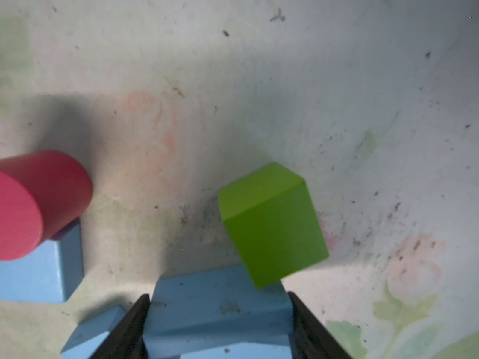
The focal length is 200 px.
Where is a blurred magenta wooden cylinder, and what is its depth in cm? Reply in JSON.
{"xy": [1, 205], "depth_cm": 6.0}
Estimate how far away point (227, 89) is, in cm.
8.3
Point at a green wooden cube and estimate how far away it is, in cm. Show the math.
Location: (271, 223)
Opposite edges: (232, 241), (312, 204)
Span in pixels = sqrt((312 - 232)^2 + (241 - 204)^2) = 88 px
Real span: about 2.9 cm
Distance = focal length * real span / span in pixels = 200 * 2.9 / 88 = 6.6 cm
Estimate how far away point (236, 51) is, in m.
0.08
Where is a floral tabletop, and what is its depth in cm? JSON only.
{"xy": [233, 93], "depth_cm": 8.4}
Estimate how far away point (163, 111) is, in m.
0.08
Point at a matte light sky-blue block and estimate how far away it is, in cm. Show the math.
Location: (218, 317)
Opposite edges: (147, 316), (291, 302)
Span in pixels = sqrt((291 - 147)^2 + (316 - 302)^2) = 145 px
Real span: about 5.7 cm
Distance = focal length * real span / span in pixels = 200 * 5.7 / 145 = 7.9 cm
